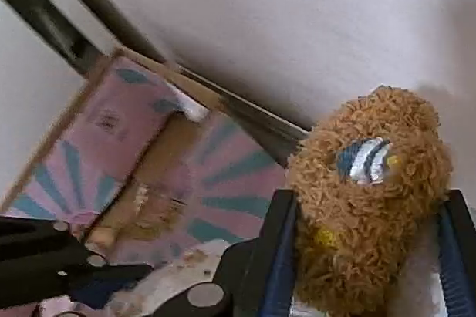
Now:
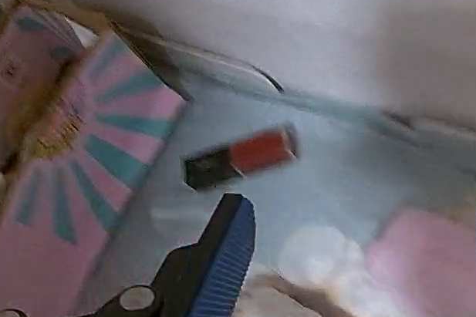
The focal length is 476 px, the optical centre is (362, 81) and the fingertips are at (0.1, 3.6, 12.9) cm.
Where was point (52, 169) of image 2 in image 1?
[149, 251]
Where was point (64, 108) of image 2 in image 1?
[166, 192]
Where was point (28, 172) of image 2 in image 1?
[123, 253]
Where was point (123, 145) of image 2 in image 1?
[229, 226]
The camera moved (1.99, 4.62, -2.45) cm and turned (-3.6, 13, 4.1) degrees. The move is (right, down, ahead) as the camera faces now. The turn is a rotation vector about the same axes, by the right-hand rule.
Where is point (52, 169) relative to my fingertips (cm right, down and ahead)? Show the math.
Match in image 1: (149, 251)
Lens distortion: too large to triangulate
Depth by eye ~ 27.0 cm
Right of the camera ~ -21.1 cm
Down from the camera ~ 6.0 cm
Offset = (right, down, depth) - fingertips = (-21.1, 6.0, 27.0) - (0.1, 3.6, 12.9) = (-21.2, 2.4, 14.1) cm
Between the fingers? no
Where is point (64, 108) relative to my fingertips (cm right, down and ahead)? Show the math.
Match in image 1: (166, 192)
Lens distortion: too large to triangulate
Depth by eye ~ 27.0 cm
Right of the camera ~ -19.7 cm
Down from the camera ~ 1.8 cm
Offset = (right, down, depth) - fingertips = (-19.7, 1.8, 27.0) - (0.1, 3.6, 12.9) = (-19.8, -1.8, 14.1) cm
Between the fingers? no
